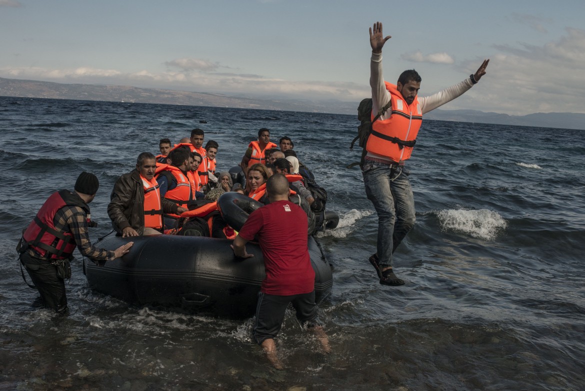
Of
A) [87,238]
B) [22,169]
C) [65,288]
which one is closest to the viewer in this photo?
[87,238]

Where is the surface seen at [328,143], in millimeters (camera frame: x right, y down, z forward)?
(2422, -3523, 33688)

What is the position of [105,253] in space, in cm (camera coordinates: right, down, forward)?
(-189, 58, 501)

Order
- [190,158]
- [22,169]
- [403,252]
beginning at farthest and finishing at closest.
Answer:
[22,169]
[403,252]
[190,158]

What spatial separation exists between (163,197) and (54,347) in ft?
9.00

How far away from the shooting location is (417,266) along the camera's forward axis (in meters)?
8.59

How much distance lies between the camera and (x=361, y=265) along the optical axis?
27.9 feet

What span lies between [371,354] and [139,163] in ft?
11.9

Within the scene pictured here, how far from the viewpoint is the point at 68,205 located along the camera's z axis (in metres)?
4.87

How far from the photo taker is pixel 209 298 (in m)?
5.20

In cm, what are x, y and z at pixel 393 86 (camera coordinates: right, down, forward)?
(105, -114, 520)

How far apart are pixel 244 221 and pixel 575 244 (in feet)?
27.2

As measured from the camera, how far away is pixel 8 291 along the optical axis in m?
6.27

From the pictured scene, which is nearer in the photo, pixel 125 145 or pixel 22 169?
pixel 22 169

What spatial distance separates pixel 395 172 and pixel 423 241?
5577 mm

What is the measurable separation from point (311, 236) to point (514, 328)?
2861 mm

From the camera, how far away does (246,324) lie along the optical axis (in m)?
5.46

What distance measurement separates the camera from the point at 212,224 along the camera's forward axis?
20.0 ft

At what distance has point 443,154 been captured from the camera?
30.7 meters

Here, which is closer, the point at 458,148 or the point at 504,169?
the point at 504,169

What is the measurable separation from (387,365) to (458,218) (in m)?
7.72

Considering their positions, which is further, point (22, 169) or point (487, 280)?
point (22, 169)

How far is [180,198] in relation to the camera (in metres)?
7.30
